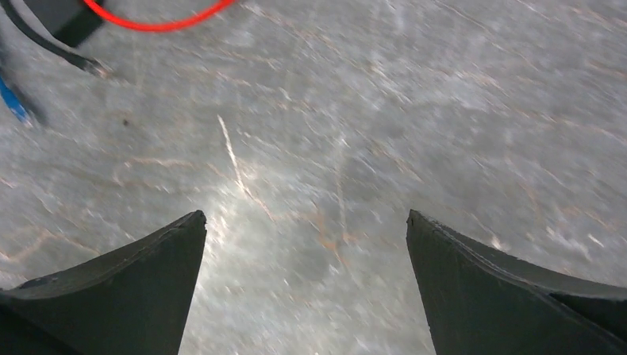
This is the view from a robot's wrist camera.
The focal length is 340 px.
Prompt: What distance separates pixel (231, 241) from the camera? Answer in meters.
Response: 0.275

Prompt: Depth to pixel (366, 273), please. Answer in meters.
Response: 0.270

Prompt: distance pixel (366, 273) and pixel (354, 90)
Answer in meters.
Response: 0.146

